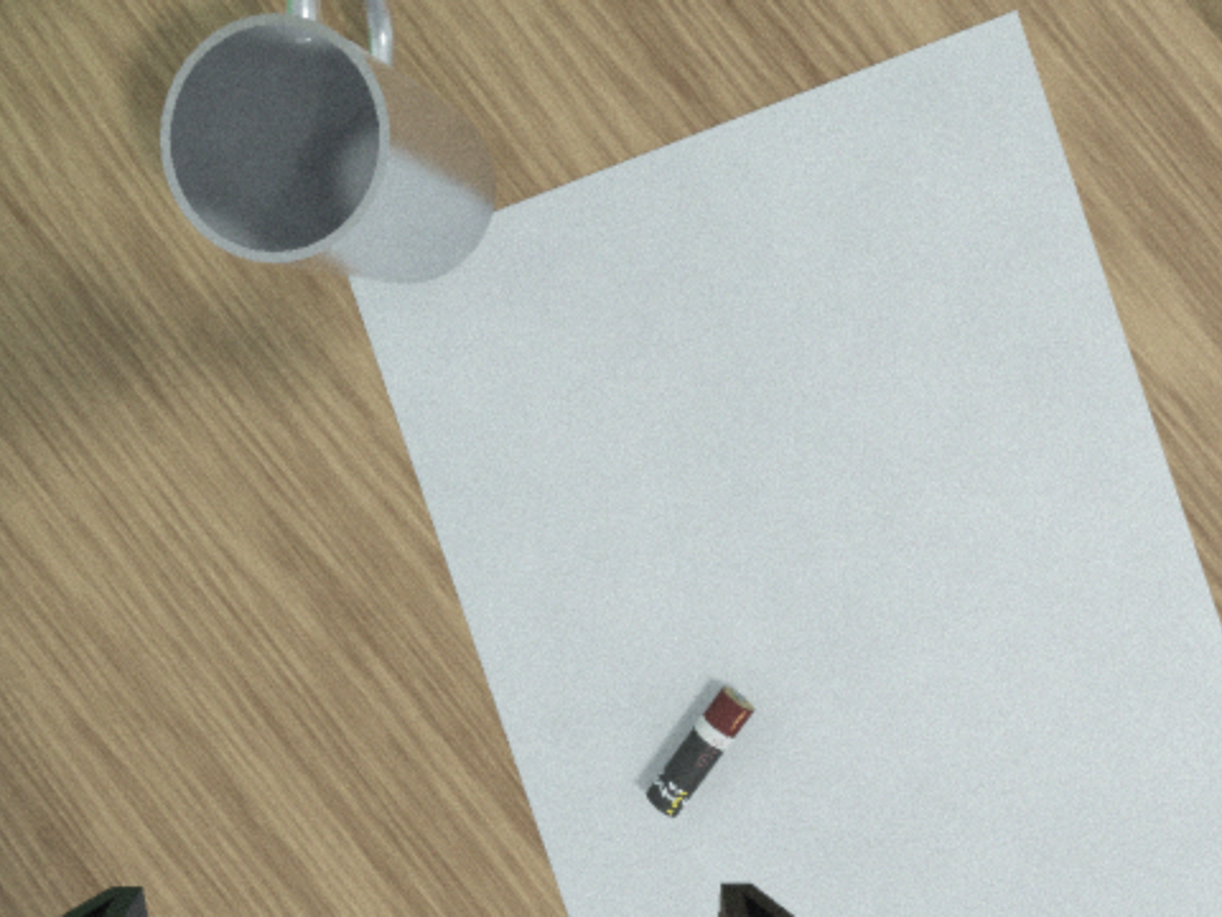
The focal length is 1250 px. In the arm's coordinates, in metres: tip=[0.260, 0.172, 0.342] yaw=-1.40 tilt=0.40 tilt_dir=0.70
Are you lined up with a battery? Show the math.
Battery: at (698, 752)
Spot straight below the gripper: (709, 545)
Error right in the image: about -0.002 m
Error up in the image: about -0.074 m
Image right, in the arm's axes = (cos(yaw), sin(yaw)) = (cos(-1.40), sin(-1.40)) = (0.170, -0.985)
Image up, in the arm's axes = (-sin(yaw), cos(yaw)) = (0.985, 0.170)
Move = error right * image right + error up * image up = -0.002 * (0.170, -0.985) + (-0.074) * (0.985, 0.170) = (-0.073, -0.011) m
Goal = tip + move = (0.260, 0.172) + (-0.073, -0.011) = (0.187, 0.161) m
Distance to move = sqrt((-0.073)^2 + (-0.011)^2) = 0.074 m
Lined up (within 0.02 m)? 0.074 >= 0.02, so no
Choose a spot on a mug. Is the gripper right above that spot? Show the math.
Mug: at (311, 151)
Spot straight below the gripper: (709, 545)
Error right in the image: about -0.146 m
Error up in the image: about 0.142 m
Image right, in the arm's axes = (cos(yaw), sin(yaw)) = (cos(-1.40), sin(-1.40)) = (0.170, -0.985)
Image up, in the arm's axes = (-sin(yaw), cos(yaw)) = (0.985, 0.170)
Move = error right * image right + error up * image up = -0.146 * (0.170, -0.985) + 0.142 * (0.985, 0.170) = (0.115, 0.168) m
Goal = tip + move = (0.260, 0.172) + (0.115, 0.168) = (0.375, 0.340) m
Distance to move = sqrt(0.115^2 + 0.168^2) = 0.204 m
Lined up (within 0.02 m)? 0.204 >= 0.02, so no
